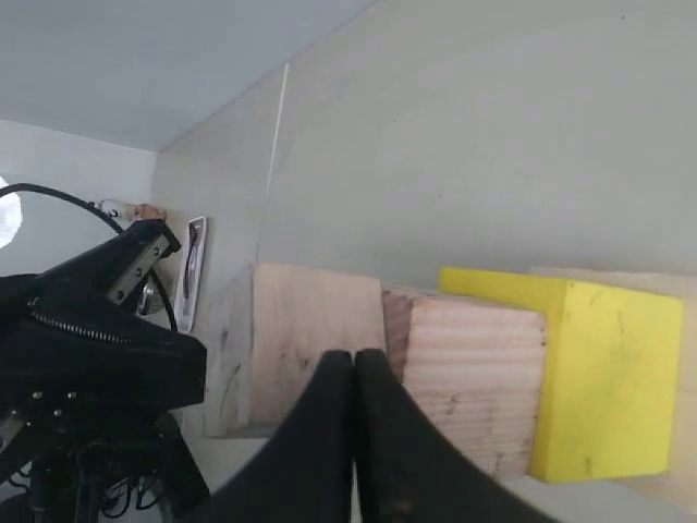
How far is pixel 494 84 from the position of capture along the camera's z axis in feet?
1.37

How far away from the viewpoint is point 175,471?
1.18 m

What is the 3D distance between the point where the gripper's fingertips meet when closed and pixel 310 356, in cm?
1.9

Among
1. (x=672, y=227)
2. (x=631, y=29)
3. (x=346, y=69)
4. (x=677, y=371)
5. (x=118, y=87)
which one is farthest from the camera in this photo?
(x=118, y=87)

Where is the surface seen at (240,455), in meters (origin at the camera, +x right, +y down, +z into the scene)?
(-0.153, 0.311, 0.776)

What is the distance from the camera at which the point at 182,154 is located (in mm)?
1588

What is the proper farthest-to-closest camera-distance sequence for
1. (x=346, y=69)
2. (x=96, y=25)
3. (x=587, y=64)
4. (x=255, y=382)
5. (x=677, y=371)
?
1. (x=96, y=25)
2. (x=346, y=69)
3. (x=587, y=64)
4. (x=677, y=371)
5. (x=255, y=382)

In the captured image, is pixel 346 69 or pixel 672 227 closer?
pixel 672 227

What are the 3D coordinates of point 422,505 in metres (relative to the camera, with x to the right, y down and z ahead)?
(0.009, 0.031, 0.064)

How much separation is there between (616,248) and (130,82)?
1136 millimetres

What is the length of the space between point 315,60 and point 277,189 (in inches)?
7.67

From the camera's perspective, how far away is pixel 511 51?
0.41 m

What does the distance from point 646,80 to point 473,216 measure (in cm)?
14.8

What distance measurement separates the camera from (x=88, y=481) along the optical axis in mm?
1058

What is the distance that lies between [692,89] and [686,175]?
0.151 ft

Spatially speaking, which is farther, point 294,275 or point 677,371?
point 677,371

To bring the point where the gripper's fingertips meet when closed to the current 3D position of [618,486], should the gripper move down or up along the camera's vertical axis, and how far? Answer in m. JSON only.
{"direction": "down", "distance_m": 0.094}

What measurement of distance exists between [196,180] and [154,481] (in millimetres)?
695

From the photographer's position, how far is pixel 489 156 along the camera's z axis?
0.41m

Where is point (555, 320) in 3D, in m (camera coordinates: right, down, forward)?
(0.063, 0.024, 0.162)

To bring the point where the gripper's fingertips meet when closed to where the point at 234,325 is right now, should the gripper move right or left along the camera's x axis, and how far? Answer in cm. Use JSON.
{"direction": "left", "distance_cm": 3.1}

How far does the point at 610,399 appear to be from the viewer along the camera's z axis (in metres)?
0.17

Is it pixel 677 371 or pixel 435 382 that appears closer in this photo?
pixel 435 382

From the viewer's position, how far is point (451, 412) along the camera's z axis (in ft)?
0.48

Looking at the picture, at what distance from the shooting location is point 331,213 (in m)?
0.64

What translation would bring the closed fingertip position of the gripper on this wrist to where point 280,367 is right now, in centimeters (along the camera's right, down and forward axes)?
(-1.8, -0.3, 1.1)

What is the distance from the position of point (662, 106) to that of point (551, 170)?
75 millimetres
